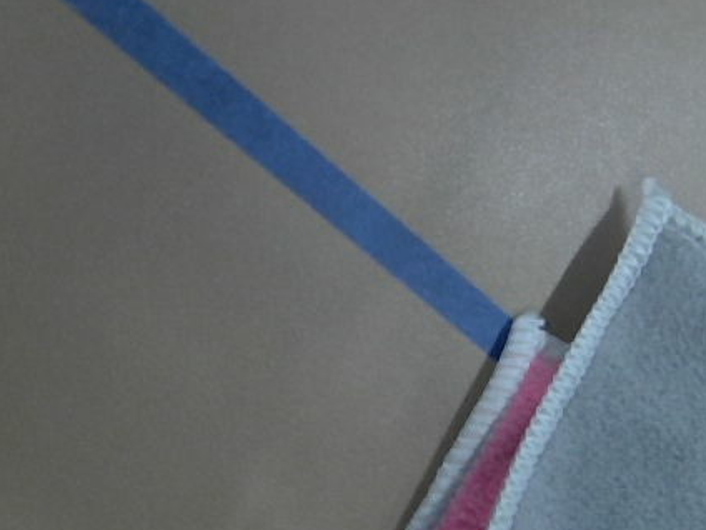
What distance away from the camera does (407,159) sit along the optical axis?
0.550 ft

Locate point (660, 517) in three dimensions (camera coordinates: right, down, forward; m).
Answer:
(0.074, 0.061, 0.181)

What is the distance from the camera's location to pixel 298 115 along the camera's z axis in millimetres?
160

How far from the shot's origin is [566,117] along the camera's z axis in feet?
0.596

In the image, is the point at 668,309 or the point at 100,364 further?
the point at 668,309

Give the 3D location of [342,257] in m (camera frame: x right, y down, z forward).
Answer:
(-0.002, -0.002, 0.162)

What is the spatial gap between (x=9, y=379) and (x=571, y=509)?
12.2 centimetres

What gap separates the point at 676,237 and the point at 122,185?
126mm

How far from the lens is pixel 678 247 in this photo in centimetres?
18.3

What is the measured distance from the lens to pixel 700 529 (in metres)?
0.185

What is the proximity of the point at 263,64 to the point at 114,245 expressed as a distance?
4.7cm

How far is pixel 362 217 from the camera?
0.536ft

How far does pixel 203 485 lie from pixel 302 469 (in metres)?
0.020

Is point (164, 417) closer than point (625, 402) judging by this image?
Yes

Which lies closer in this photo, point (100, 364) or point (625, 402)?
point (100, 364)

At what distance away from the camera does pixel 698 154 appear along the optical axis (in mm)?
195

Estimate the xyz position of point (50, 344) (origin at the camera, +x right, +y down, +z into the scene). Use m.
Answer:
(-0.055, 0.015, 0.142)

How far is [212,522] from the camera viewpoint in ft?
0.493

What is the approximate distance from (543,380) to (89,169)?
0.106 metres

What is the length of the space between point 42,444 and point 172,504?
0.087 ft

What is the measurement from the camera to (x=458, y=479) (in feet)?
0.545
